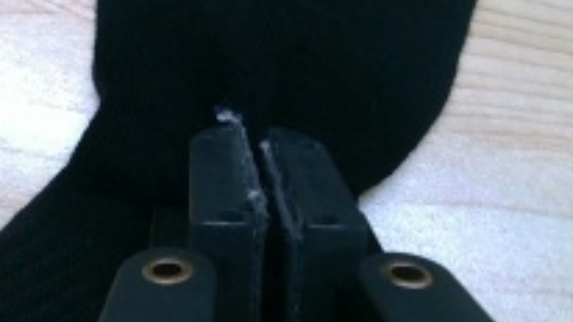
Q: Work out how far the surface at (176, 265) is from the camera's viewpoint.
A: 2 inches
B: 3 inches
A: B
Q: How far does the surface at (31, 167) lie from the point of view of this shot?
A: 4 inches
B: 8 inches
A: A
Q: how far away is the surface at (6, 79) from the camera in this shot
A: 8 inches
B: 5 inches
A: B
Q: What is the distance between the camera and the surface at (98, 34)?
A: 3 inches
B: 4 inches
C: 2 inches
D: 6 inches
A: B
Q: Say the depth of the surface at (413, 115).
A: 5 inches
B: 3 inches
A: A
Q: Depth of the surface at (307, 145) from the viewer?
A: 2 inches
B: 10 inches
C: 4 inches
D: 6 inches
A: C
